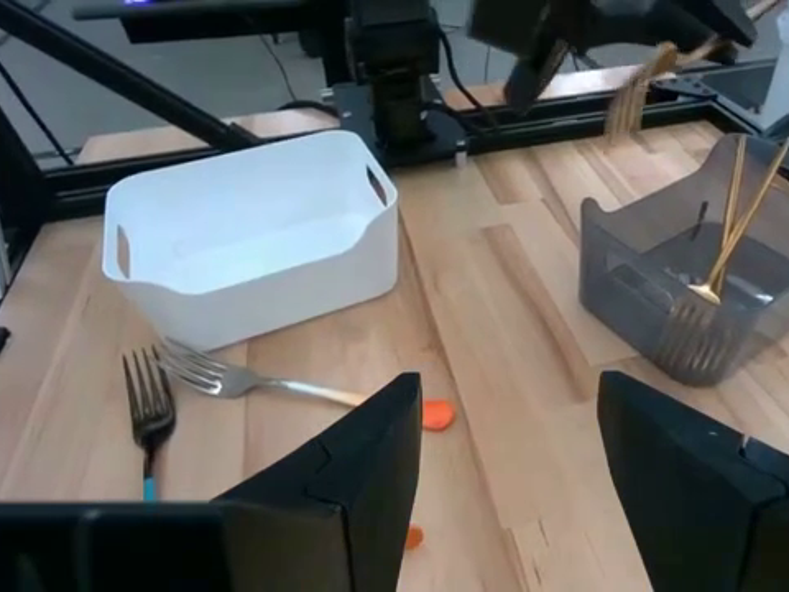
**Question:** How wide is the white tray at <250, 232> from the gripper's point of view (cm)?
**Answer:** My estimate is 18.5 cm.

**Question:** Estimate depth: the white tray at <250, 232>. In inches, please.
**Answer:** Its depth is about 18.3 in.

